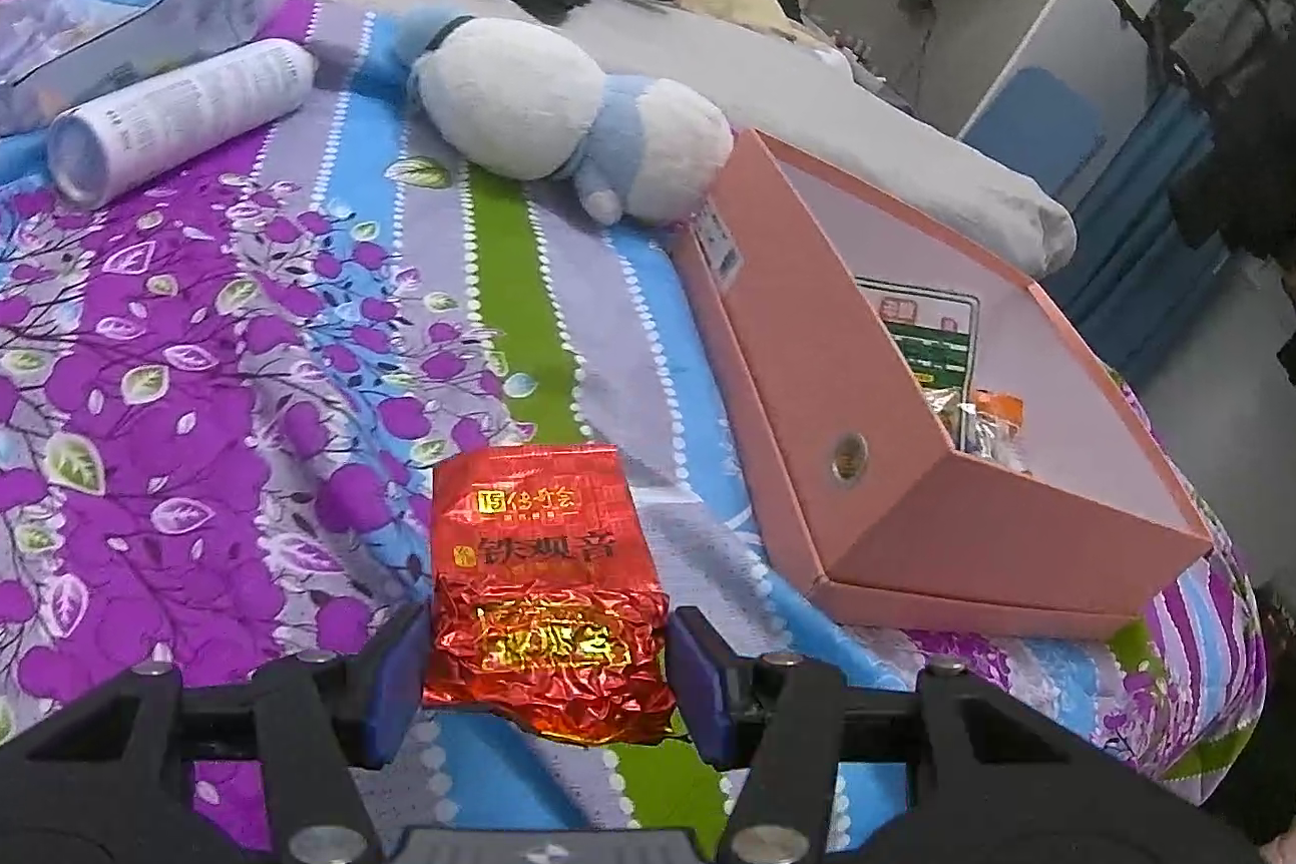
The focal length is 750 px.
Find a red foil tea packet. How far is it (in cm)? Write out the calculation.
Position in the image: (549, 598)
Opposite edges: (435, 594), (665, 594)
Size in pixels = 665 - 435 = 230 px
Actual size ~ 4.9 cm
Distance from the camera = focal length * actual size / size in pixels = 750 * 4.9 / 230 = 16.0 cm
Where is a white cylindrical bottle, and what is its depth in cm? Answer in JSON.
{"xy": [126, 137], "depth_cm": 32.3}
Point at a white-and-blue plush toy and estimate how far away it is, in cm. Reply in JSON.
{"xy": [515, 96], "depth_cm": 45.9}
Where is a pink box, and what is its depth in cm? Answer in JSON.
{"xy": [900, 530], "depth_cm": 29.9}
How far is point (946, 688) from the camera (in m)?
0.089
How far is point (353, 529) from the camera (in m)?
0.259
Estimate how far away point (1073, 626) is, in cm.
40.5
